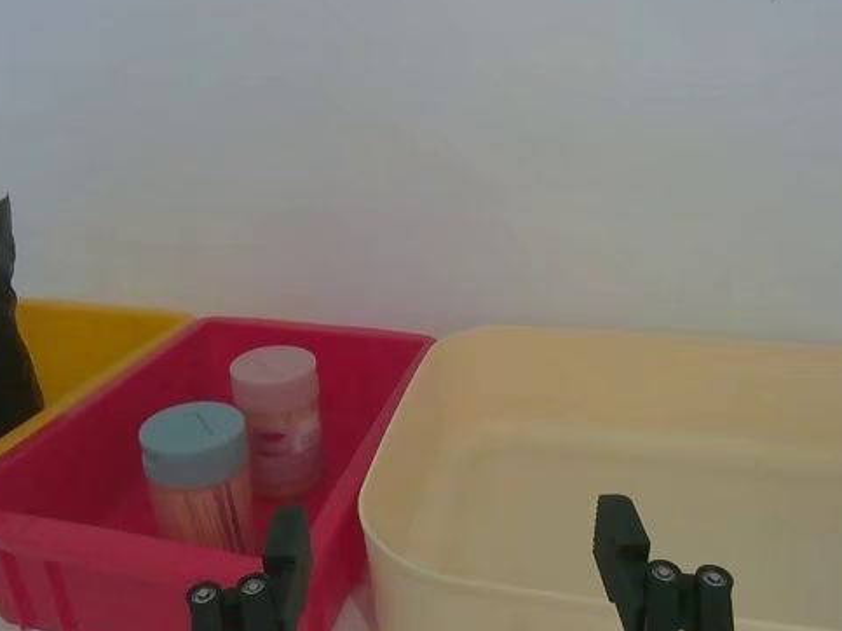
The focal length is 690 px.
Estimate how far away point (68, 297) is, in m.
0.573
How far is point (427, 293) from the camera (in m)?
0.484
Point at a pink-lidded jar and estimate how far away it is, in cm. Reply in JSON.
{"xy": [274, 379], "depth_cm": 35.0}
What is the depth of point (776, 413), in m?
0.396
